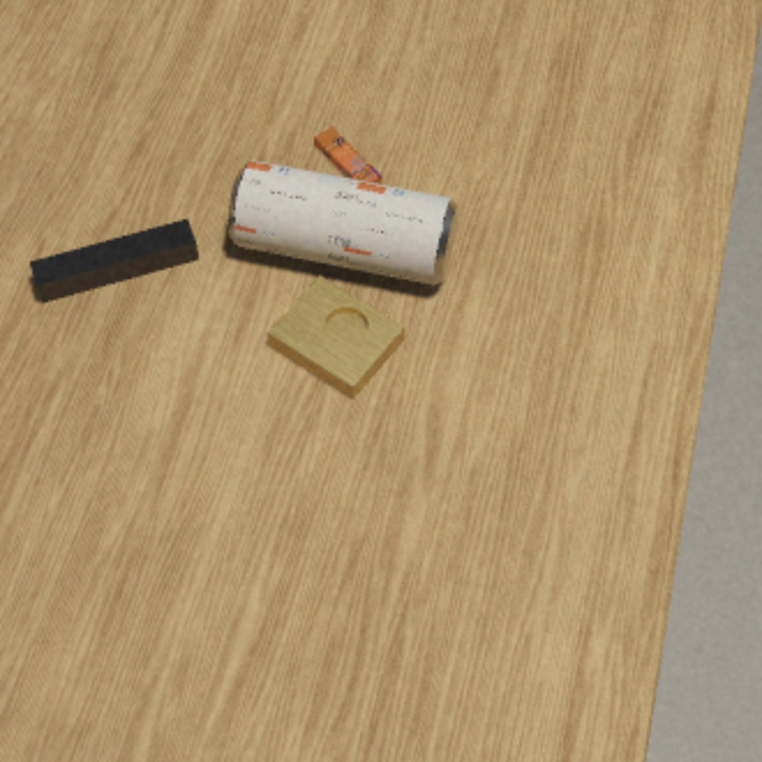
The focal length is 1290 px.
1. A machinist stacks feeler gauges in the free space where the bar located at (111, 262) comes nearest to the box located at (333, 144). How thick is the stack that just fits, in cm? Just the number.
10.6
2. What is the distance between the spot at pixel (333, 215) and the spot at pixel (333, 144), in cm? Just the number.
9.9
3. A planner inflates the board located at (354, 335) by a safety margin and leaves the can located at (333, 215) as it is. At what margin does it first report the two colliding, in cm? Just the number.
0.8
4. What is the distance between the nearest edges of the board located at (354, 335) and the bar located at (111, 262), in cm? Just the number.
7.4
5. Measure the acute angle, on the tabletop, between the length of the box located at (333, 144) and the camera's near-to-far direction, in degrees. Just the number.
39
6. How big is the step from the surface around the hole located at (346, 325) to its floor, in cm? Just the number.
0.6
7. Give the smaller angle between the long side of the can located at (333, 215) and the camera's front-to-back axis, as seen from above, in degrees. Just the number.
77
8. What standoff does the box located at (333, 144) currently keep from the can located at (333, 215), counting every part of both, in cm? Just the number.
2.1
